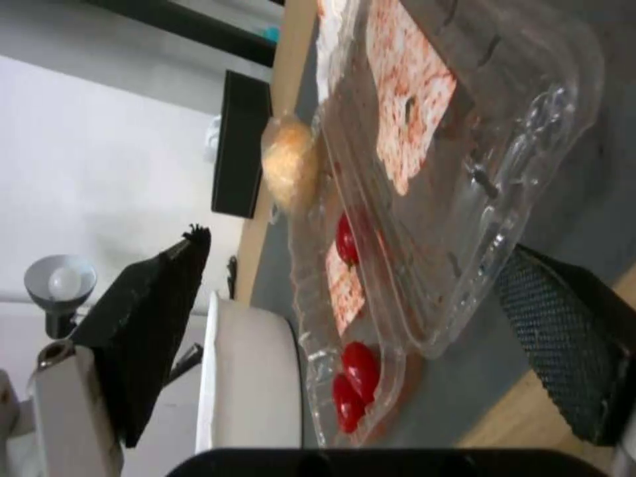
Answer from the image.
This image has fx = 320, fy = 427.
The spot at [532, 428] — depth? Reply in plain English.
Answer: Estimated at 12.4 cm.
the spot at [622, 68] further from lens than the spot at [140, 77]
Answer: no
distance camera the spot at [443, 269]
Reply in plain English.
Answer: 16.9 cm or so.
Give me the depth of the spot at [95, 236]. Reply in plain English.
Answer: It's roughly 83.5 cm from the lens.
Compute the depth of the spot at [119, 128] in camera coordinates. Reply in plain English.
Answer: 71.3 cm or so.
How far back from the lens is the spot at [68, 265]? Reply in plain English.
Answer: The camera is 73.1 cm from the spot at [68, 265].
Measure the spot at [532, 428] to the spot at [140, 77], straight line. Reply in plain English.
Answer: It comes to 84.1 cm.
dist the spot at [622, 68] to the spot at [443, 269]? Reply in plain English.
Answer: 9.1 cm
